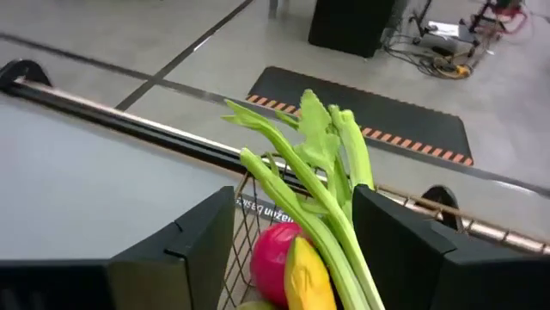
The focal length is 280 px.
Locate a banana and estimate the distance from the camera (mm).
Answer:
(307, 275), 187 mm

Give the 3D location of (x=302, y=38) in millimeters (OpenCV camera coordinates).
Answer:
(279, -1102, 2650)

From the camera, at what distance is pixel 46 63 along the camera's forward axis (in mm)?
1966

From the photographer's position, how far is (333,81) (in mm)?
2299

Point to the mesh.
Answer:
[261,209]

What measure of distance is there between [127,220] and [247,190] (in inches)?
5.98

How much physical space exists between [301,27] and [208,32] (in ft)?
3.066

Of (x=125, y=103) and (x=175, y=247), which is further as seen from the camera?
(x=125, y=103)

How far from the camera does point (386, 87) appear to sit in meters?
2.318

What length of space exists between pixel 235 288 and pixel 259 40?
2.504 meters

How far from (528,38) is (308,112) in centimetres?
439.1

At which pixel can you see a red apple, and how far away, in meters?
(274, 253), 0.256 meters

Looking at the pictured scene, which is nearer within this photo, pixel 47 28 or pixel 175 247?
pixel 175 247

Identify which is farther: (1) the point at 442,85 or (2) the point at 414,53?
(2) the point at 414,53

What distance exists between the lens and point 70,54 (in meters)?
2.066

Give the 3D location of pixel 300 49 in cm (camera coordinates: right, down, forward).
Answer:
(24.2, -94.4, 251.4)

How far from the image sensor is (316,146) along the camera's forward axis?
0.230m

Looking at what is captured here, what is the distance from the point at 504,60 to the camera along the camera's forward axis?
2848 millimetres

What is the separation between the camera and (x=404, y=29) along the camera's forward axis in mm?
3040

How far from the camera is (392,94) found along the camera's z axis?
2.257 metres

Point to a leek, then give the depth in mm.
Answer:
(322, 164), 227 mm
